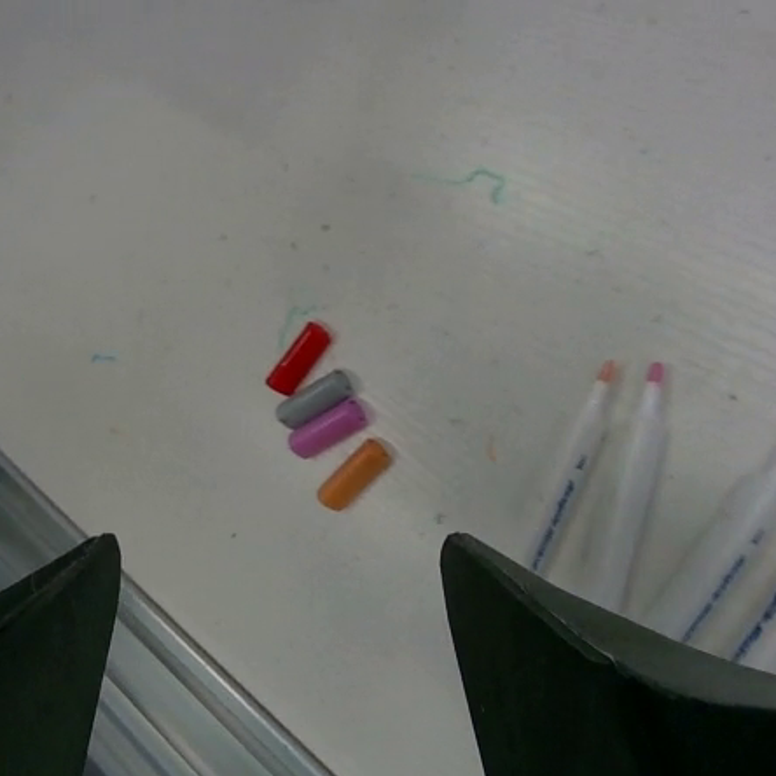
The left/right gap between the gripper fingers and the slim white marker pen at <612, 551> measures 10.7 cm to the right.
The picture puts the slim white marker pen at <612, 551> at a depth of 22.1 cm.
